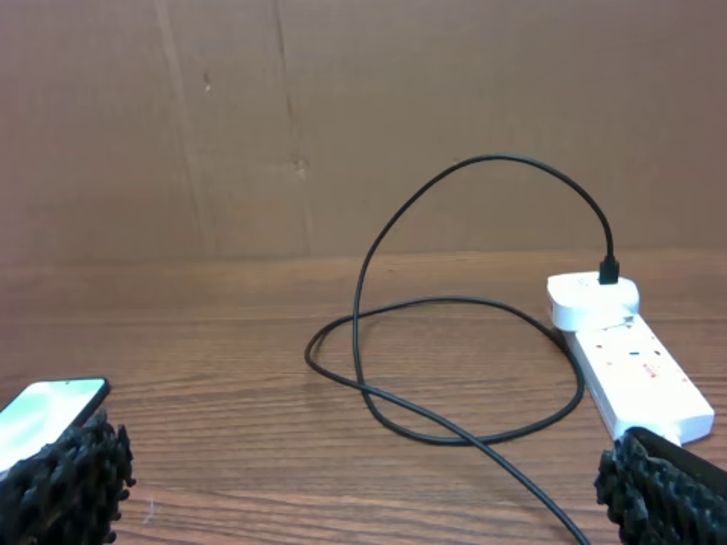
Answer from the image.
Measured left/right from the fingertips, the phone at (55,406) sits 26.5 cm to the left.
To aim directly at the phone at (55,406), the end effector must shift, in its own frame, down.
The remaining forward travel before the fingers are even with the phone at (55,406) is 24.1 cm.
